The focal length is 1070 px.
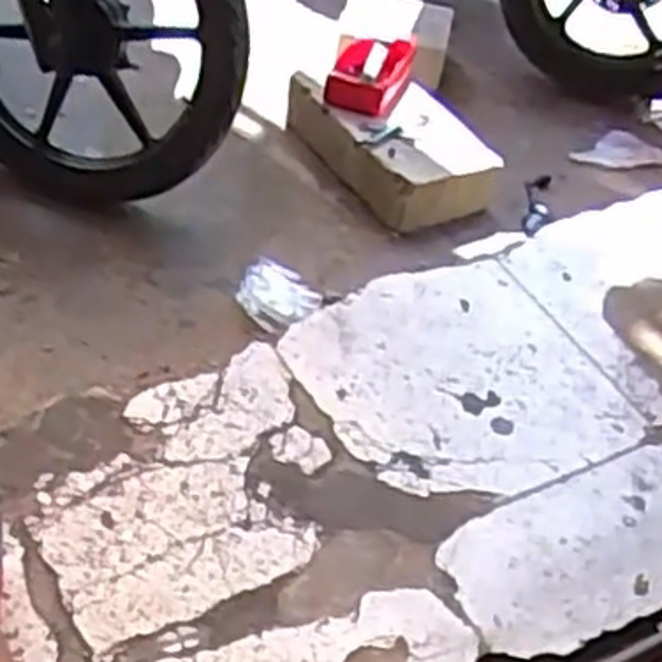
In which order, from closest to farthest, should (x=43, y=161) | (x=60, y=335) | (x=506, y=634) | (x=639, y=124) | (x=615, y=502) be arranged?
(x=506, y=634) < (x=615, y=502) < (x=60, y=335) < (x=43, y=161) < (x=639, y=124)

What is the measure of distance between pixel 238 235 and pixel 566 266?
519mm

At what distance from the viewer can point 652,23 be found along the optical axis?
6.644 feet

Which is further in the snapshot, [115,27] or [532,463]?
[115,27]

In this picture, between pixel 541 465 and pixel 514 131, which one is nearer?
pixel 541 465

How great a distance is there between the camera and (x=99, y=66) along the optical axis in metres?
1.62

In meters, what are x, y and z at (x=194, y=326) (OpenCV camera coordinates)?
(-0.193, -0.006, 1.503)

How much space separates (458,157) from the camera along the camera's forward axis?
176.5cm

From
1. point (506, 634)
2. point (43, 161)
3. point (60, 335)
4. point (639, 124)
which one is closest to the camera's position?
point (506, 634)

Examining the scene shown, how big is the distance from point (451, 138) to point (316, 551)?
32.59 inches

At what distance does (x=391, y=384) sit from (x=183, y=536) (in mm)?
345

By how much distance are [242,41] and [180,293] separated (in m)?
0.37

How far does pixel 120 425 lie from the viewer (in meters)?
1.26

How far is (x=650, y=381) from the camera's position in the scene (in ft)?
4.79

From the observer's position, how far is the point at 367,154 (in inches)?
68.02

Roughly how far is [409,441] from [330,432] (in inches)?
3.86

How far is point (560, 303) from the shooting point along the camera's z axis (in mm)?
1550

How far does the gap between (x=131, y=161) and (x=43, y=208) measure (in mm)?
160

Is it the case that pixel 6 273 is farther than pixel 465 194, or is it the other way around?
pixel 465 194

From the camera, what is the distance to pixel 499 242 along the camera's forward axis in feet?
5.62

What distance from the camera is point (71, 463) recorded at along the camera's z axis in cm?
120.7

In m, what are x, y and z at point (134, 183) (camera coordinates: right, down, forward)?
(-0.310, -0.231, 1.677)

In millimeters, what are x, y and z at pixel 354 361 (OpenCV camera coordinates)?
(29, 41, 1391)
